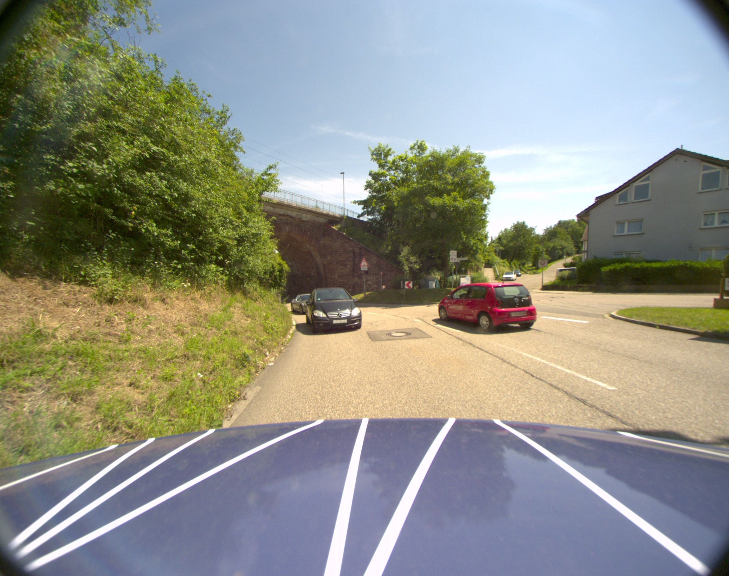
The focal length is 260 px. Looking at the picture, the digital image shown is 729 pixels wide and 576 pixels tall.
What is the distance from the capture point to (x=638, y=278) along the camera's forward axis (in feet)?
62.8

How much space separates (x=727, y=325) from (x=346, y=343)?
10.2 m

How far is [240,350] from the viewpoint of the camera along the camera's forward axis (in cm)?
533

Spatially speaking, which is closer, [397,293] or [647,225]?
[397,293]

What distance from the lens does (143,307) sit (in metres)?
4.53

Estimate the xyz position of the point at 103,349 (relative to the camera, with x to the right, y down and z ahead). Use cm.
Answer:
(-335, 75, 327)

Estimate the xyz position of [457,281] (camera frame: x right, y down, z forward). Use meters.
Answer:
(7.57, -0.78, 21.13)

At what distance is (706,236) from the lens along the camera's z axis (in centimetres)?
1977

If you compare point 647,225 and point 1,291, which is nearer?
point 1,291

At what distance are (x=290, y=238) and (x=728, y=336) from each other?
2767 centimetres

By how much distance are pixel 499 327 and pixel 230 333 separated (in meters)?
6.83

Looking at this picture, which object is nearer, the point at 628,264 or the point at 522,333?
the point at 522,333

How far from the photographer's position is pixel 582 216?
25248mm

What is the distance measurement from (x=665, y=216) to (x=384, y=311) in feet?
83.2

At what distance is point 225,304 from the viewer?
7461mm

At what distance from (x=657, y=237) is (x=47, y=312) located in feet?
113

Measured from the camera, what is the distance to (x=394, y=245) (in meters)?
27.0

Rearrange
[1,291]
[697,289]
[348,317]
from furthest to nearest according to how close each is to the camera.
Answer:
[697,289], [348,317], [1,291]

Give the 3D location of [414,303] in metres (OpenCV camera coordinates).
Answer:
(3.51, 0.87, 18.28)

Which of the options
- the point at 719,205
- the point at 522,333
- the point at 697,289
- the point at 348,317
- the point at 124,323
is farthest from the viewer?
the point at 719,205

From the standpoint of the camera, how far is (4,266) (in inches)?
127

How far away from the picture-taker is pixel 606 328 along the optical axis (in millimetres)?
8061

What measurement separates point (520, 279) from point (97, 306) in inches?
2096
